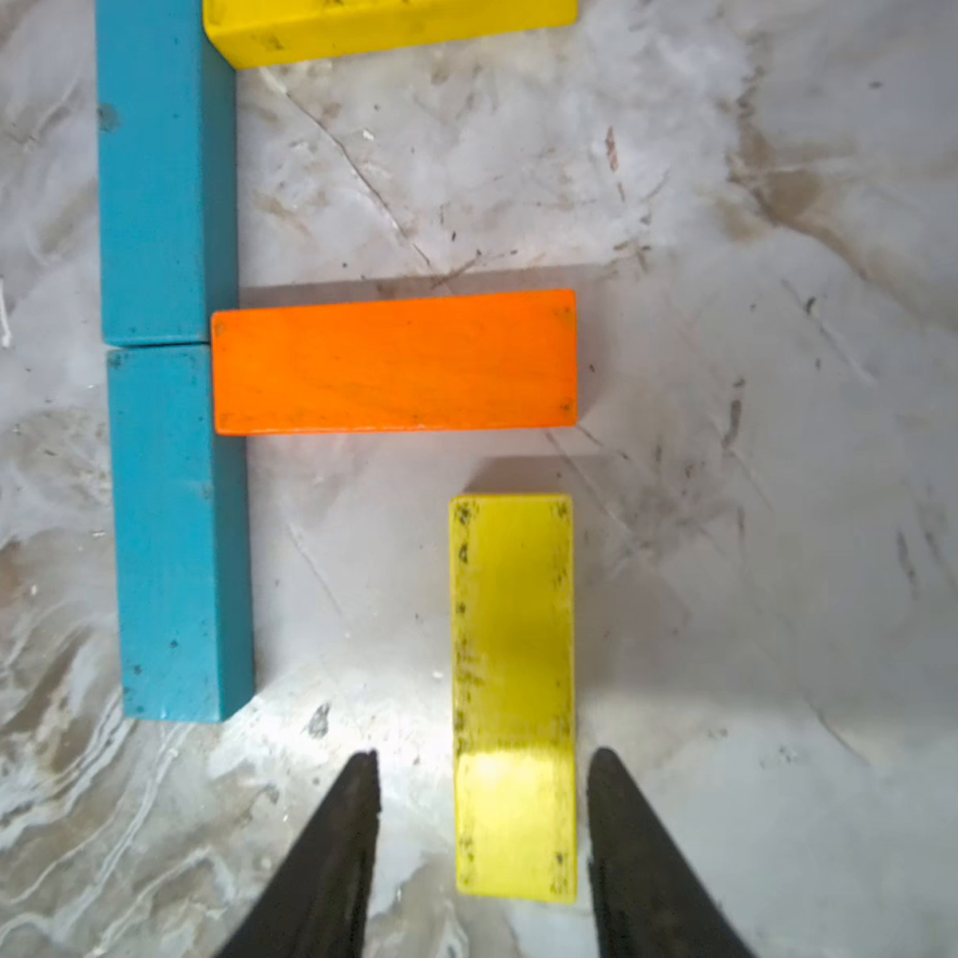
Lengthwise, the yellow block at (508, 533) comes in at around 9cm.
Measured across, the yellow block at (508, 533) comes to 3cm.
The true length of the orange block at (466, 361), not its pixel size, is 9cm.
